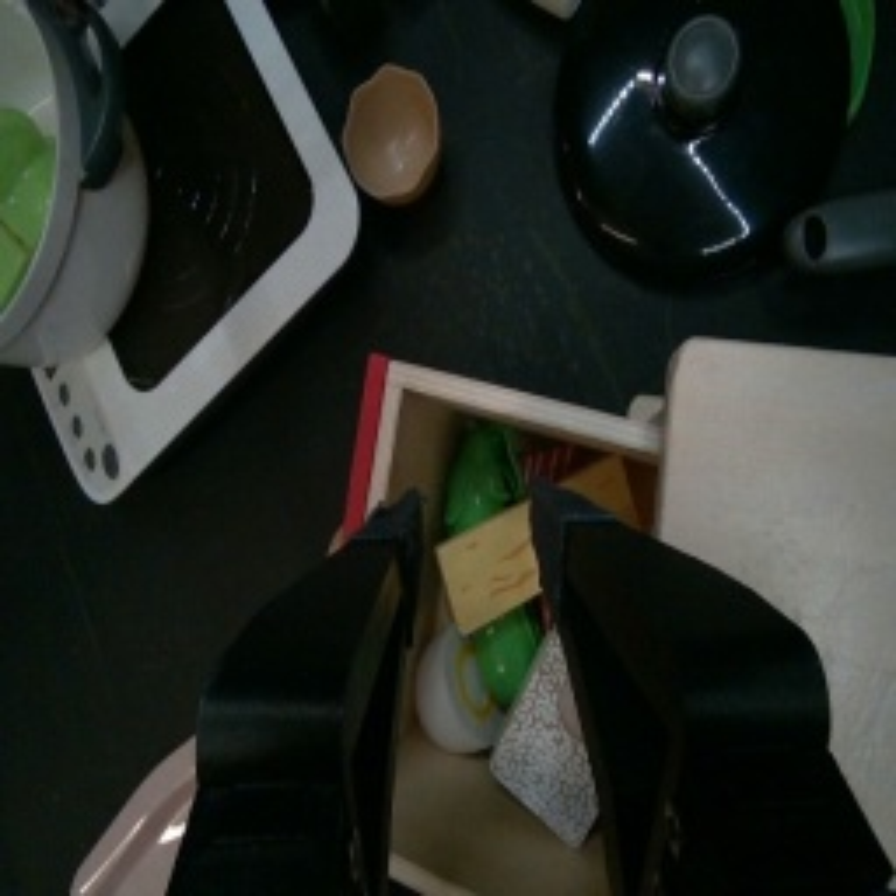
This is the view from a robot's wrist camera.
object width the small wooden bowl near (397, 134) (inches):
2
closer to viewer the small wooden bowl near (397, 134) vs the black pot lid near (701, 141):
black pot lid
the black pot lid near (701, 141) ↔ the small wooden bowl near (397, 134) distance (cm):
13
